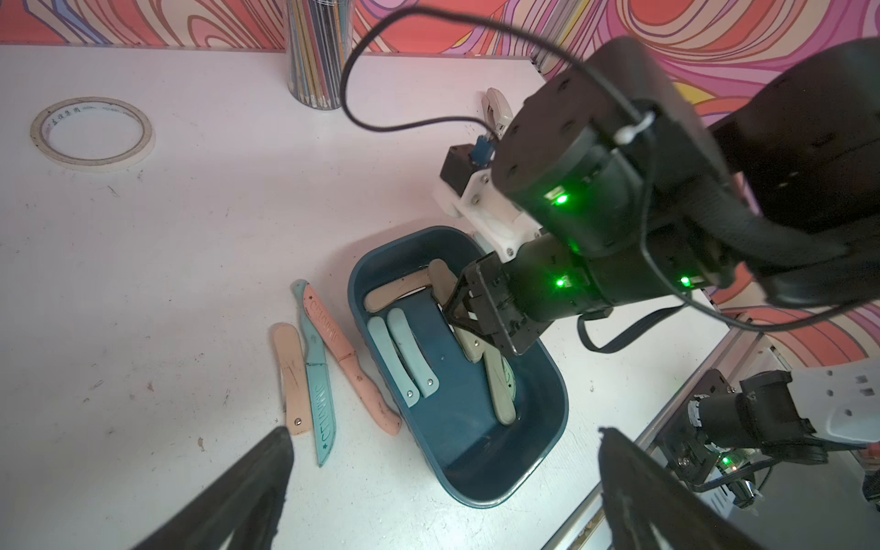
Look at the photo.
### Sideways, where's the peach plastic knife at pixel (337, 344) compared to the fingertips? Report lengths in centimetres.
left: 10.3cm

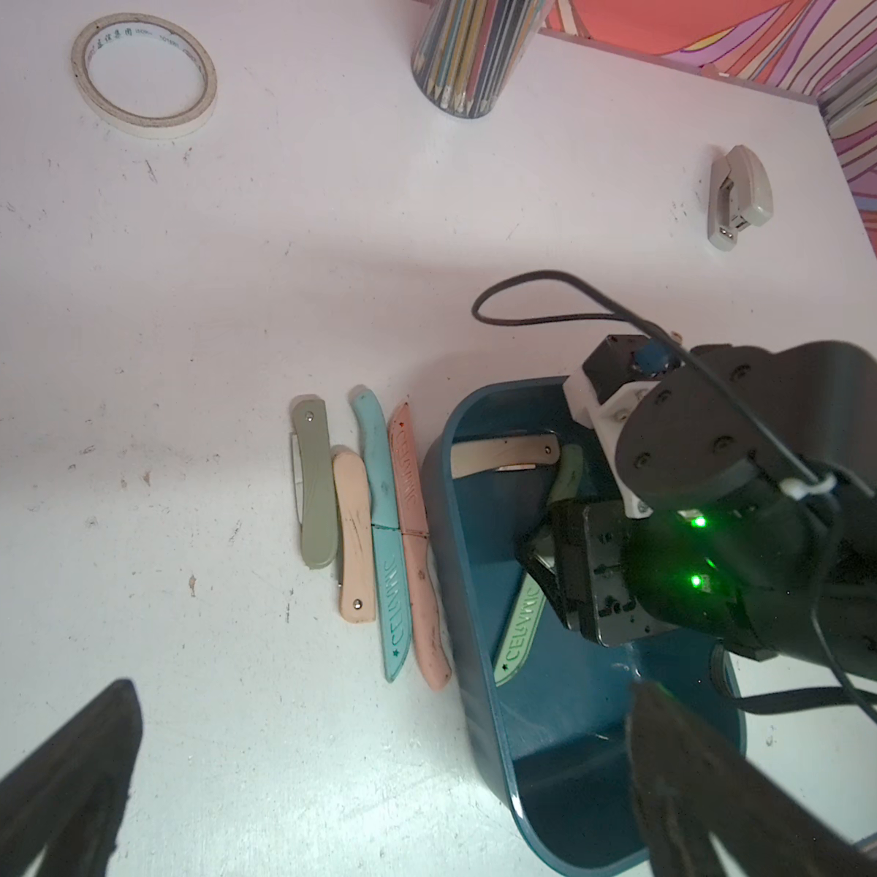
### Sideways, where's the green knife compared to the fingertips? Report lengths in centimetres.
right: 9.3cm

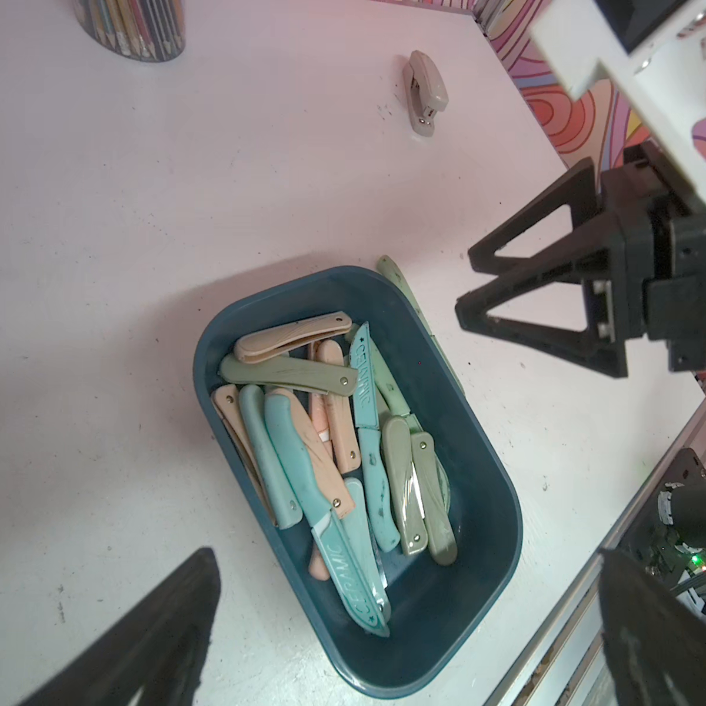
### Sideways, where's the teal knife at pixel (329, 533) compared to the fingertips? Report lengths in centimetres.
left: 4.9cm

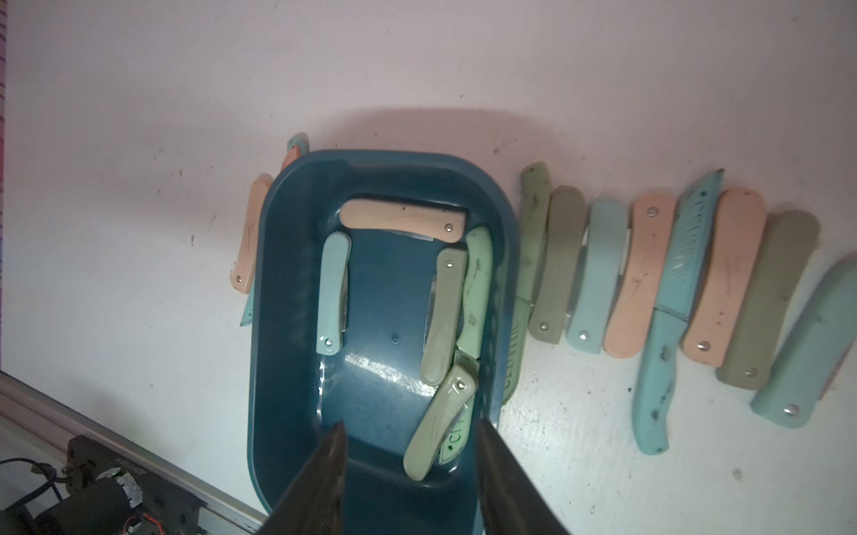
### Sideways, where's the knife at pixel (692, 229) compared to the fingertips? Report lengths in centimetres.
right: 16.9cm

